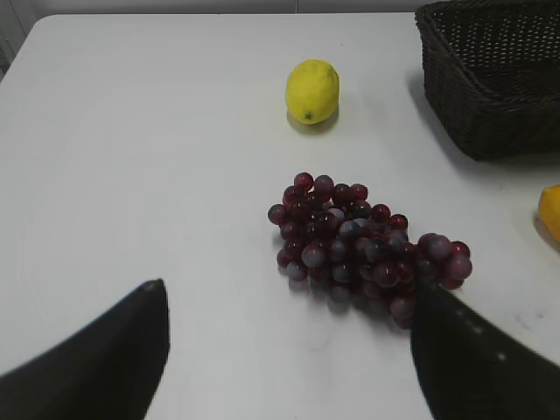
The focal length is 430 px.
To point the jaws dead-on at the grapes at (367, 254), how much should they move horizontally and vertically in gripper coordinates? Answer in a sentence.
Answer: Aligning the claw with the grapes at (367, 254) in the gripper frame takes 0.060 m right and 0.079 m down.
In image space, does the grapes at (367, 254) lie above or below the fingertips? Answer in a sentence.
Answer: The grapes at (367, 254) appears above the fingertips in the photo.
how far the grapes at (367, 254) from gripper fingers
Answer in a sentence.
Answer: Distance from the claw tips to the grapes at (367, 254) is estimated at 0.210 m.
